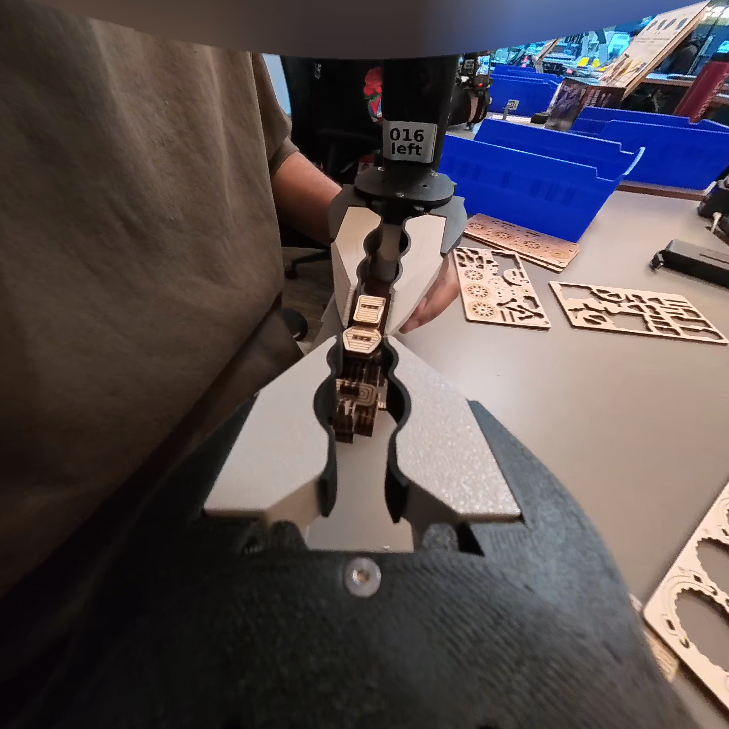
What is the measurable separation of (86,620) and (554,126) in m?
1.385

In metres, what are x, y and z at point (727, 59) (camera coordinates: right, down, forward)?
(0.878, -0.737, 0.741)

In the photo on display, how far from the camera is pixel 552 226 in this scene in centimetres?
47.2

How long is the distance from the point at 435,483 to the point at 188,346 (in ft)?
0.576

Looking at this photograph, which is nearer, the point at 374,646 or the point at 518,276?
the point at 374,646

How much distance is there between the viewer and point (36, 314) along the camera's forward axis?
110 mm

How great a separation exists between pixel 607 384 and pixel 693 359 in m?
0.117

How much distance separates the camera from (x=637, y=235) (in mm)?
517

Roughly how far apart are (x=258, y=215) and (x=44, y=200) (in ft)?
0.538

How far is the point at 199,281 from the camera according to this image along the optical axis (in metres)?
0.198

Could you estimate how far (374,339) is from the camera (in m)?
0.147

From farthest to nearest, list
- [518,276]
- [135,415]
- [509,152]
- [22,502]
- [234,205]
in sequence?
1. [509,152]
2. [518,276]
3. [234,205]
4. [135,415]
5. [22,502]

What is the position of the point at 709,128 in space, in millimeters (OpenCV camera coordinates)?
(824, -564, 733)

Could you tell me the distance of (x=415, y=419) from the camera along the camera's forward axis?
0.086m

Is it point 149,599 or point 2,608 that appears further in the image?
point 2,608

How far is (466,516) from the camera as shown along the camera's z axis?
63 millimetres

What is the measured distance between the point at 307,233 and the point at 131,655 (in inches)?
15.67

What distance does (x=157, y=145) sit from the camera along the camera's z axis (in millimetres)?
168

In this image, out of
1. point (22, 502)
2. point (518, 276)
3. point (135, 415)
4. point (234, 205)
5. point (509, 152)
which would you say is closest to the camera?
point (22, 502)

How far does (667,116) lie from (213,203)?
1.139m

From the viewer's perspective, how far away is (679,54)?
3.224 metres

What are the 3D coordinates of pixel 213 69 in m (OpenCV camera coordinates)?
(-0.100, -0.197, 0.204)

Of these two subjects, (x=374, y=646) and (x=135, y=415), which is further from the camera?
(x=135, y=415)
